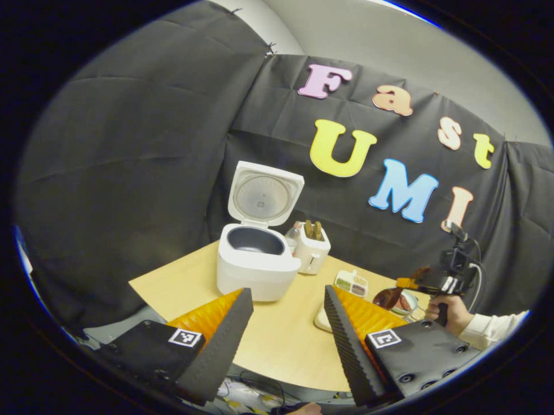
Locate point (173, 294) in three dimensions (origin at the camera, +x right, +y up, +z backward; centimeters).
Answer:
(-34.0, -31.2, -46.1)

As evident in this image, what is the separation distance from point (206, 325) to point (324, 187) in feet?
3.26

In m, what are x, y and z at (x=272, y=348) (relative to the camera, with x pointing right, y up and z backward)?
(-0.023, -0.445, -0.367)

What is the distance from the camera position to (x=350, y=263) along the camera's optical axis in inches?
40.37

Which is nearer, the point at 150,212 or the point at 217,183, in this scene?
the point at 150,212

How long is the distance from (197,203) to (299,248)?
76.5 centimetres

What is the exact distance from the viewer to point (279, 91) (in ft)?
3.23

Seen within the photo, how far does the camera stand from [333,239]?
104.3 centimetres

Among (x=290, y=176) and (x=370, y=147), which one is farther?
(x=370, y=147)

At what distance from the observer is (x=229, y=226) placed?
694mm

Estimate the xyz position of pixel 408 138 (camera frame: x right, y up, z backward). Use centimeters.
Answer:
(71.2, 44.5, -75.3)

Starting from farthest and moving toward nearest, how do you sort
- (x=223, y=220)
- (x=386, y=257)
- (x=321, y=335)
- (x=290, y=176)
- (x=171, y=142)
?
(x=223, y=220)
(x=386, y=257)
(x=171, y=142)
(x=290, y=176)
(x=321, y=335)

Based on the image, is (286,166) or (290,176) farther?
(286,166)

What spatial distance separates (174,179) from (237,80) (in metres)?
0.81

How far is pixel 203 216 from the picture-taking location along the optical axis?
1238mm

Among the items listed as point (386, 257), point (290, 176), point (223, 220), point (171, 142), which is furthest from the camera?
point (223, 220)

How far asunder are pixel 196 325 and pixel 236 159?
1.16 metres

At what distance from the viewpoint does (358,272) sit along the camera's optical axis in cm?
88.7

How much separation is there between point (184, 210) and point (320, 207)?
832 millimetres

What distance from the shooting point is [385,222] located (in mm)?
903

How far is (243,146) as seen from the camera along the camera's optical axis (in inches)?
43.90

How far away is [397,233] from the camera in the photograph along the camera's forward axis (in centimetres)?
88.3

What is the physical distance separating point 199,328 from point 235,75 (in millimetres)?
1328
